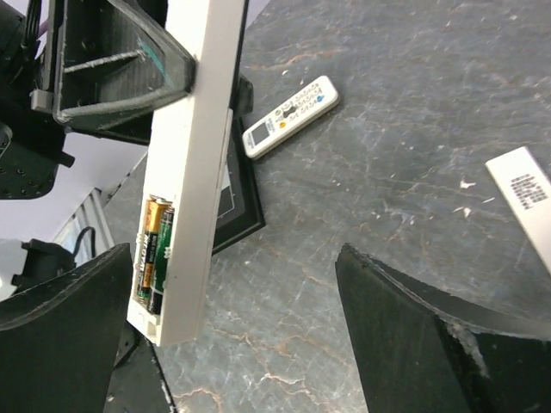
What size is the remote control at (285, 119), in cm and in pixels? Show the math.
Real size ≈ 12.9 cm
Opposite edges: (244, 148), (333, 87)
Size in the image = sqrt((333 - 244)^2 + (148 - 87)^2) = 108 px
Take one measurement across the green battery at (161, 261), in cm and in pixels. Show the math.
Real size ≈ 4.3 cm
Opposite edges: (153, 313), (170, 207)
Size in the image = sqrt((170 - 153)^2 + (313 - 207)^2) = 107 px
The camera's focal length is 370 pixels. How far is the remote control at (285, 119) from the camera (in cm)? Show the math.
Distance = focal length * real size / size in the image = 370 * 12.9 / 108 = 44.2 cm
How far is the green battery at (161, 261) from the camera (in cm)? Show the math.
Distance = focal length * real size / size in the image = 370 * 4.3 / 107 = 14.9 cm
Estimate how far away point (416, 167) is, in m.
0.342
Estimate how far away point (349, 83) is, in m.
0.445
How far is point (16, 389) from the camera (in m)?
0.071
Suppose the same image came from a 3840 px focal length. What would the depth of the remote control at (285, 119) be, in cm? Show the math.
Distance = focal length * real size / size in the image = 3840 * 12.9 / 108 = 458.7 cm
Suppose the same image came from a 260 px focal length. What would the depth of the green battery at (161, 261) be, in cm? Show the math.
Distance = focal length * real size / size in the image = 260 * 4.3 / 107 = 10.4 cm
